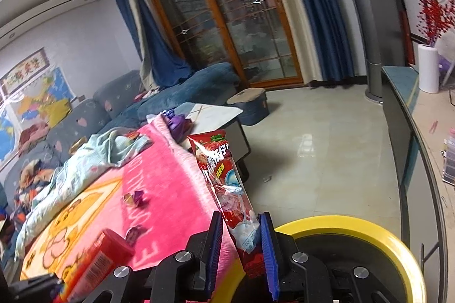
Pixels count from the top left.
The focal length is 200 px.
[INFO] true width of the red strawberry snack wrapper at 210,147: 19 mm
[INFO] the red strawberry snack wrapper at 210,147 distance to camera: 136 mm
